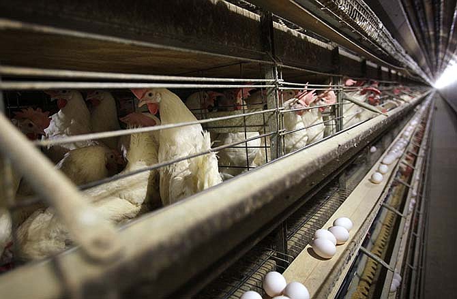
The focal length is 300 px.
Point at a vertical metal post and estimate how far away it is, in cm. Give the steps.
Position in the image: (271, 75)
Edges: (266, 11), (277, 157)
Apparent span = √((277 − 266)² + (157 − 11)²) = 146 px
Real span ≈ 52.0 cm
Depth = focal length × real span ÷ apparent span = 300 × 52.0 ÷ 146 = 106.8 cm
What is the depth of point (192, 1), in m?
0.792
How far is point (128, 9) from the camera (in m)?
0.662
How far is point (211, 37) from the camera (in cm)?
84.4
